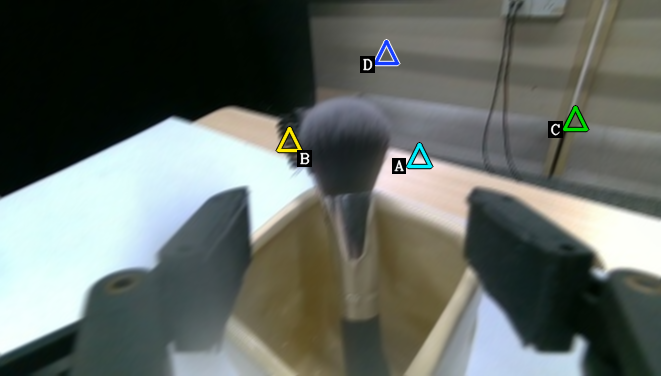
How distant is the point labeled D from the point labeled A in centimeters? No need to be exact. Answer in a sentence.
The direct distance between the point labeled A and the point labeled D works out to 49 centimetres.
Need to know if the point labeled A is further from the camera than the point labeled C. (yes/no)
Yes
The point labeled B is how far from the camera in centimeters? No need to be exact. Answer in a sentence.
Along the camera's viewing axis, the point labeled B is 15 centimetres out.
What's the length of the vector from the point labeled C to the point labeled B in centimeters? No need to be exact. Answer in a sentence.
Measured in 3D, the distance from the point labeled C to the point labeled B is 134 centimetres.
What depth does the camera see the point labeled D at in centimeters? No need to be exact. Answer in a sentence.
The point labeled D has a depth from the camera of 141 centimetres.
